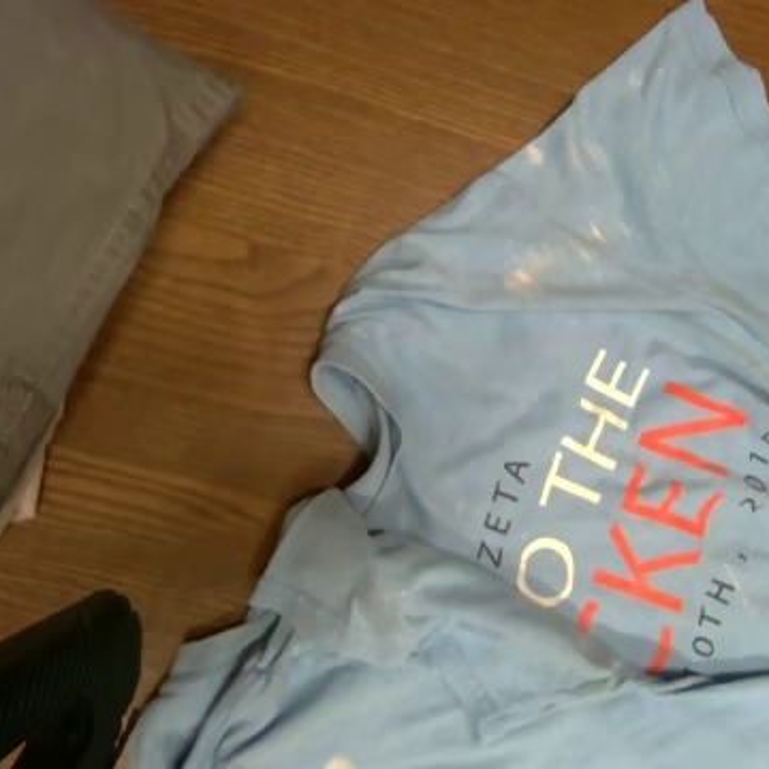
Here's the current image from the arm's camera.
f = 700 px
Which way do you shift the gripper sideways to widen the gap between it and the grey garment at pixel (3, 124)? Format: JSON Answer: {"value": "right"}
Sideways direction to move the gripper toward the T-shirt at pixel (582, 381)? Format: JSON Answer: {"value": "right"}
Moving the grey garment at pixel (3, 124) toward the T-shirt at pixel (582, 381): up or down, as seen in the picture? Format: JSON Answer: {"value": "down"}
